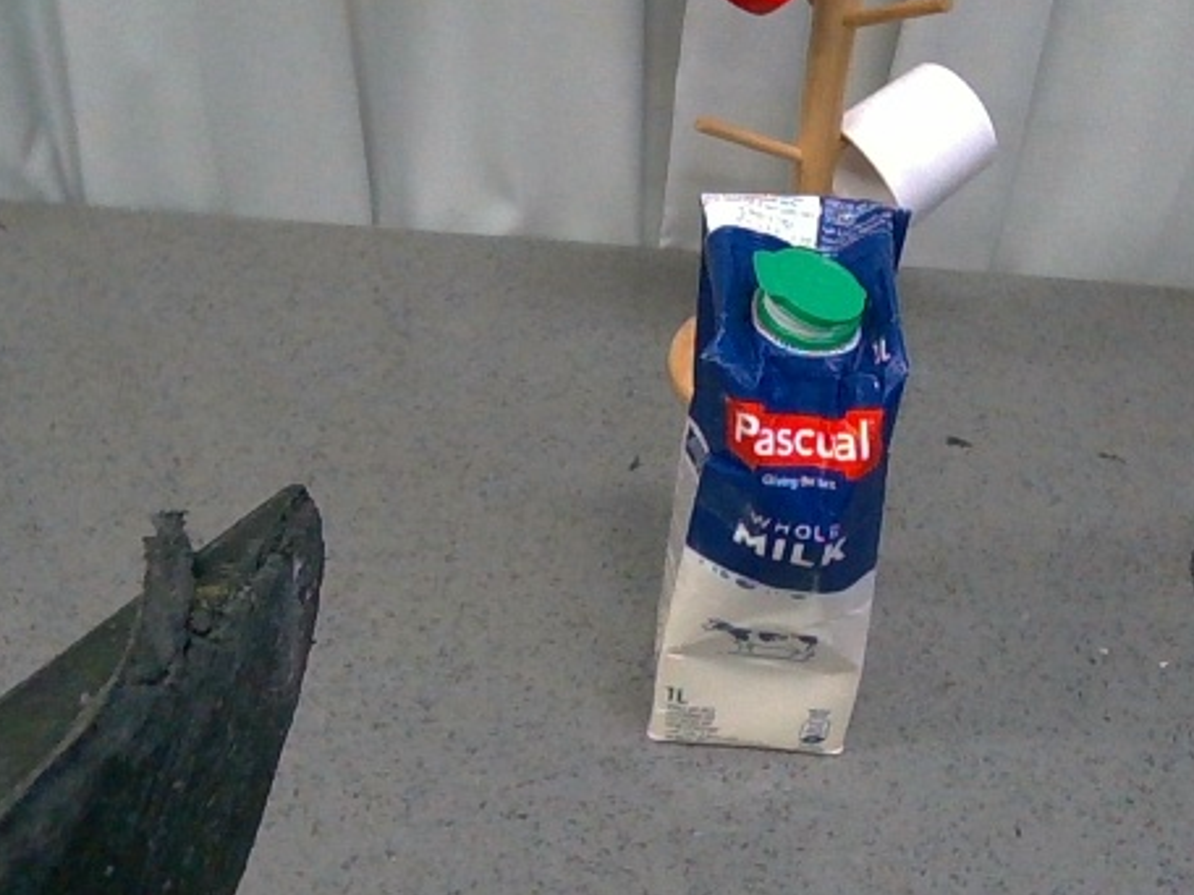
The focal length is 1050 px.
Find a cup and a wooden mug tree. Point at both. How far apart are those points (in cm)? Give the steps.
Cup: at (920, 137), depth ≈ 50.9 cm
Wooden mug tree: at (839, 17), depth ≈ 47.2 cm
Offset across the image ≈ 6.6 cm
Depth offset = 50.9 - 47.2 = 3.7 cm
Total distance = sqrt(offset across the image^2 + depth offset^2) = sqrt(6.6^2 + 3.7^2) = 7.6 cm
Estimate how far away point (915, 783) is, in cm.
38.7
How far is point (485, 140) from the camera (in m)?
0.683
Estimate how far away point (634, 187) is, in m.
0.691
